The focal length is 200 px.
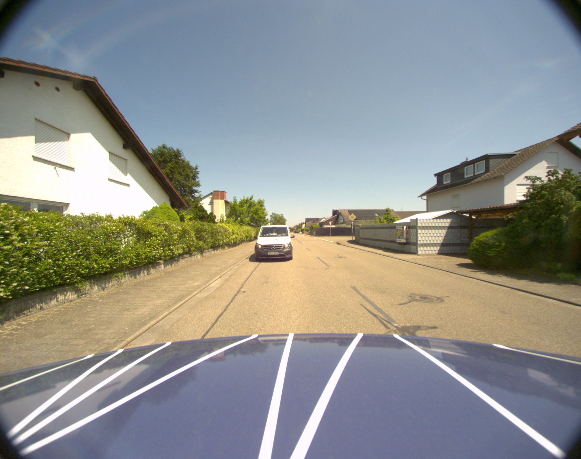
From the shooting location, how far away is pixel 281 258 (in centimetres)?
969

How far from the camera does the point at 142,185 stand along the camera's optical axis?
12.1 metres

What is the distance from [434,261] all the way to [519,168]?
14.3 m

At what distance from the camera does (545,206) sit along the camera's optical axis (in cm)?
617

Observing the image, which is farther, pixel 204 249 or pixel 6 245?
pixel 204 249

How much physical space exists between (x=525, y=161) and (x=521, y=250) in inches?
622

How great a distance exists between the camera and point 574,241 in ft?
18.1

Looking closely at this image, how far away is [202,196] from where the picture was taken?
114ft

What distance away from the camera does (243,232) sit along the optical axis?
20.5 m

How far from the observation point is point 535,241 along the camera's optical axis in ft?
21.7

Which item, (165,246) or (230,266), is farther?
(230,266)

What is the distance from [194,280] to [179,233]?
2568 mm

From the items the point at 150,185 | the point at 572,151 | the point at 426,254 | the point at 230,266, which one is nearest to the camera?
the point at 230,266

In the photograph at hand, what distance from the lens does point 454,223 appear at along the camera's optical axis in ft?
38.5

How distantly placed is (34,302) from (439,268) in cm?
1185

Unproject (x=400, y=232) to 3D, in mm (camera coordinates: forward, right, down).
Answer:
(13094, 6962, 67)

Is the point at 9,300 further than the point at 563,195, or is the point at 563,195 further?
the point at 563,195

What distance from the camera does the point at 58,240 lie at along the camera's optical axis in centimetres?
392

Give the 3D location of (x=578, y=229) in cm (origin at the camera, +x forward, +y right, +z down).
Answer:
(544, 764, -6)

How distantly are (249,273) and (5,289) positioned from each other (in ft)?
18.7

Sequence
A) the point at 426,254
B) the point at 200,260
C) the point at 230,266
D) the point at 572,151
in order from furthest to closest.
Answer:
the point at 572,151 → the point at 426,254 → the point at 200,260 → the point at 230,266

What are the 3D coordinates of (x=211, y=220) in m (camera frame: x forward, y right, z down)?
(18.41, -7.27, -0.98)

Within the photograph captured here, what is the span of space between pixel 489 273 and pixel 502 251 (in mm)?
997
